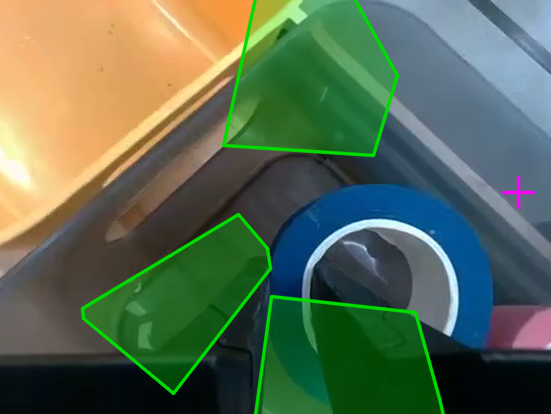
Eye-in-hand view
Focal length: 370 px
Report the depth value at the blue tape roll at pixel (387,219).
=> The blue tape roll at pixel (387,219) sits about 10.6 centimetres away.
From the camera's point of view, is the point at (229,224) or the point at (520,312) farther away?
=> It's the point at (229,224).
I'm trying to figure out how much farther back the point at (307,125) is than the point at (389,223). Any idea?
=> Approximately 6.3 centimetres.
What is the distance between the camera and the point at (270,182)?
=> The camera is 16.9 centimetres from the point at (270,182).
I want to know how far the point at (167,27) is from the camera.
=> About 17.3 centimetres.
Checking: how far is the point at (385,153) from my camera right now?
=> I'd say 15.6 centimetres.
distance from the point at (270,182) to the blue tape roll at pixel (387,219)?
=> Around 7.3 centimetres, point to point.
